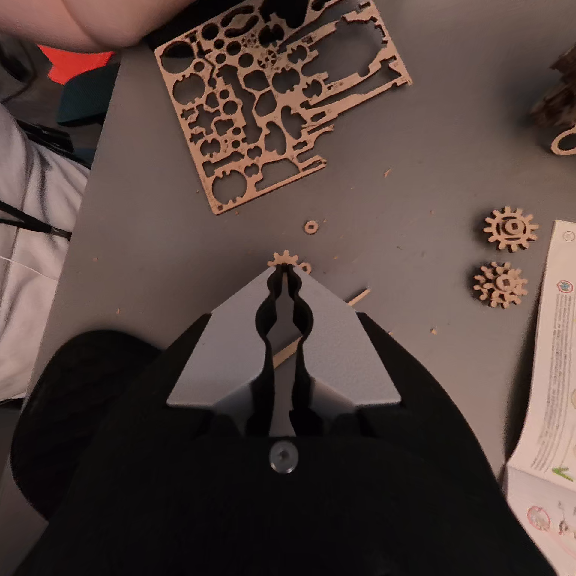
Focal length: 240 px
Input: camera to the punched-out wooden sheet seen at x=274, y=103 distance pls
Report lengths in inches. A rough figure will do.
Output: Around 8 inches
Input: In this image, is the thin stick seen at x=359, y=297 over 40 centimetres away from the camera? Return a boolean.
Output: False
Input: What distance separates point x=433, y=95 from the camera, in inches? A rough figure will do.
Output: Around 7 inches
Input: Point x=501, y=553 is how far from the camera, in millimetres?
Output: Around 39 millimetres
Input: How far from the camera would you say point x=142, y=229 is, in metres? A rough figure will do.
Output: Around 0.21 metres
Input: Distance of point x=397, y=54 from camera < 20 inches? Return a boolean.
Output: True
